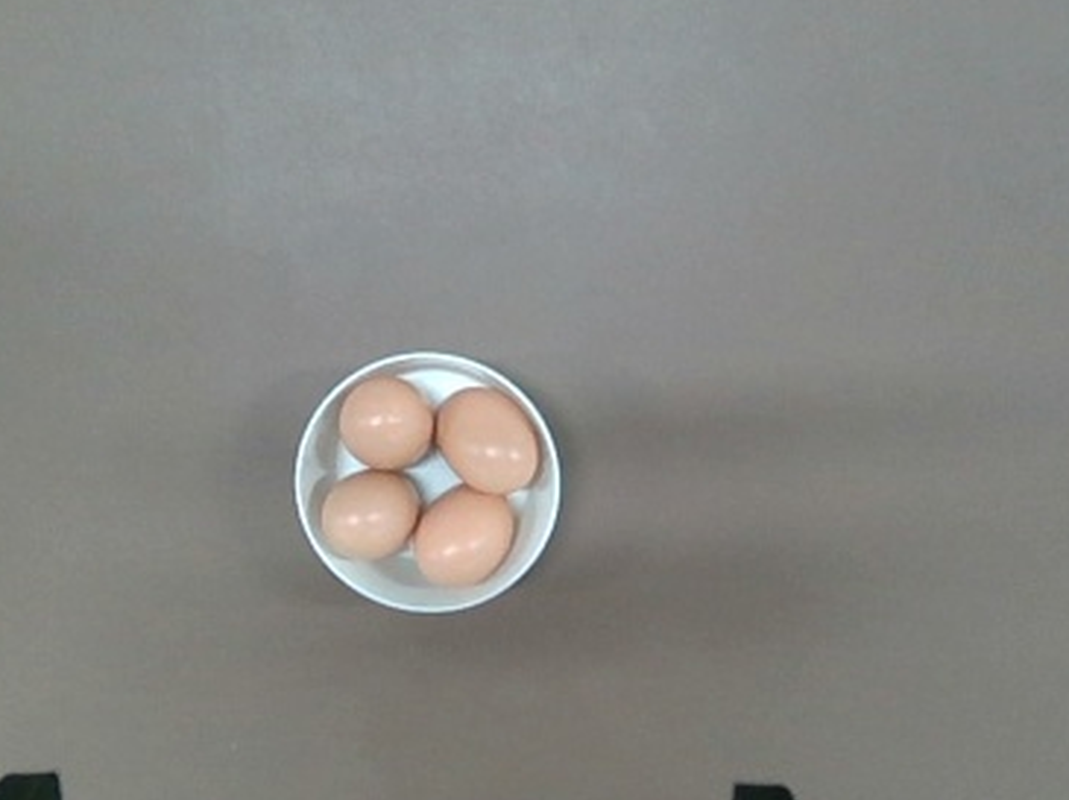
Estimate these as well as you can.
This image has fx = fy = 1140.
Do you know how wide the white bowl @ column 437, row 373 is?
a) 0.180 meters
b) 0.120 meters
b) 0.120 meters
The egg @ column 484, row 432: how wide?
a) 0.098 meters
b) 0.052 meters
b) 0.052 meters
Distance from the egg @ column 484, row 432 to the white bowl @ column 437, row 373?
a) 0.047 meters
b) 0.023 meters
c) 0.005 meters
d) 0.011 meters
a) 0.047 meters
